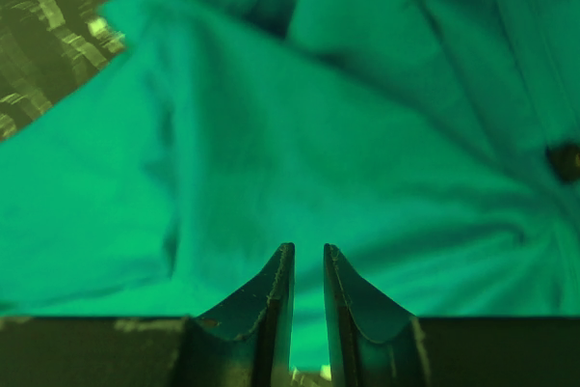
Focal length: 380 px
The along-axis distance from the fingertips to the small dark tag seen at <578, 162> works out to 18mm.
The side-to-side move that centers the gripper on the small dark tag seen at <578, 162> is 99mm right.
